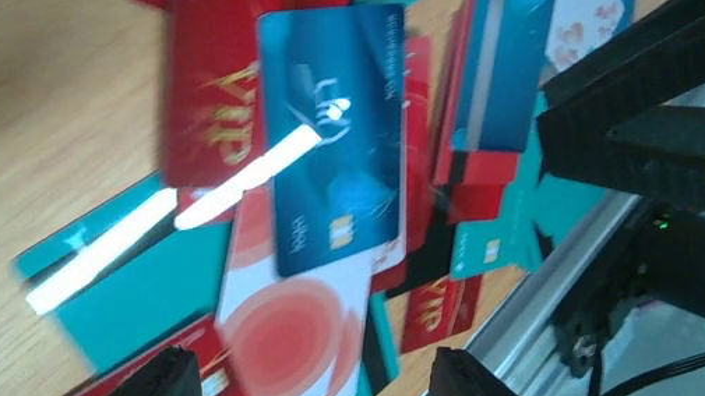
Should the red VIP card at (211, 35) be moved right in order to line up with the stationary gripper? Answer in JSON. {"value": true}
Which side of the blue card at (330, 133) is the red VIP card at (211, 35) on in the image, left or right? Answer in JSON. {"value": "left"}
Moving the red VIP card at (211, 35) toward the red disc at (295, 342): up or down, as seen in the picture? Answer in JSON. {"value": "down"}
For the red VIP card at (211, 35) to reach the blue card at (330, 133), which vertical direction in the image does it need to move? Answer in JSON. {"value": "down"}
